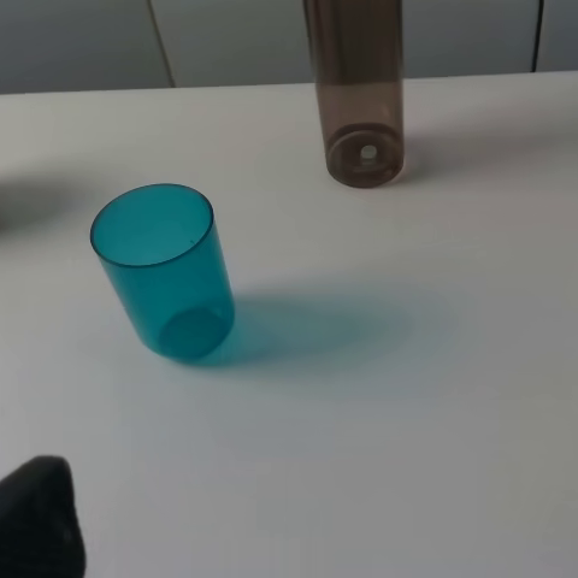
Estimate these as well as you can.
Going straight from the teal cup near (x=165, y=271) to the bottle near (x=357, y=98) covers 19.0 cm.
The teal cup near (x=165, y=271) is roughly 6.2 cm across.
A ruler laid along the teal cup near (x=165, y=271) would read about 10.6 cm.
